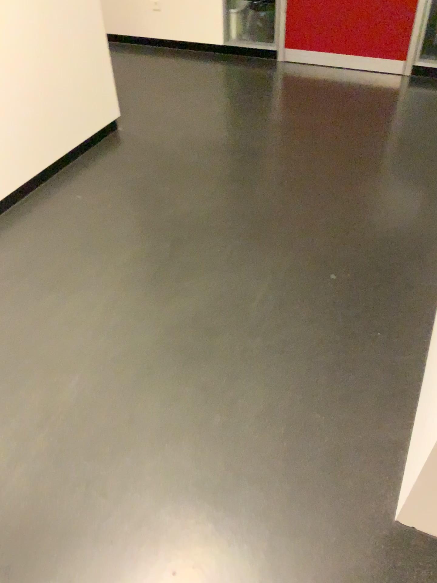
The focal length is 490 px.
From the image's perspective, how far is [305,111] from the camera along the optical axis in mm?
3254

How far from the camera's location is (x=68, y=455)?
147 centimetres

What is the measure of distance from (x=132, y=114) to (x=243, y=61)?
1267 millimetres

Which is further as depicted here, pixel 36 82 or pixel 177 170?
pixel 177 170

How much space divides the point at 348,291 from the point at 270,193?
2.62 feet

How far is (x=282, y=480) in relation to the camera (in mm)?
1387

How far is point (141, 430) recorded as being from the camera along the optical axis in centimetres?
153

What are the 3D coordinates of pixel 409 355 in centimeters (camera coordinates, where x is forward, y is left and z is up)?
(171, -68, -25)

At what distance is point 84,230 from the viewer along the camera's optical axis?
2.34 m

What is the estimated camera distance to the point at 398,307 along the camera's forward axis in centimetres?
189

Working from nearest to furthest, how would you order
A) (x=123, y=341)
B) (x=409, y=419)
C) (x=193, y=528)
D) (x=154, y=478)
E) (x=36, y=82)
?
(x=193, y=528) → (x=154, y=478) → (x=409, y=419) → (x=123, y=341) → (x=36, y=82)

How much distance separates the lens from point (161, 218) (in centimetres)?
239

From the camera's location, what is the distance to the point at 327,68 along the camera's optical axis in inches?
148

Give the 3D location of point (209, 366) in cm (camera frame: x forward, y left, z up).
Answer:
(171, 3, -29)

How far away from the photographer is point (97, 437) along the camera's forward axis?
4.97 feet

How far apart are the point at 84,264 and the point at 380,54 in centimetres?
283

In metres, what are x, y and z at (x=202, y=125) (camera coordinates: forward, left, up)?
(3.17, 0.10, 1.04)

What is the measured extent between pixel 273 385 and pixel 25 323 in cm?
99

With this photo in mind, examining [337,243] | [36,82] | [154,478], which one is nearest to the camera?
[154,478]

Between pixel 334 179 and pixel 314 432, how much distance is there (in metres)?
1.54

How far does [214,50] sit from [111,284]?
3.00m

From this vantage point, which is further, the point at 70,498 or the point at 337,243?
the point at 337,243

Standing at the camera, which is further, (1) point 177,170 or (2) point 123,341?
(1) point 177,170
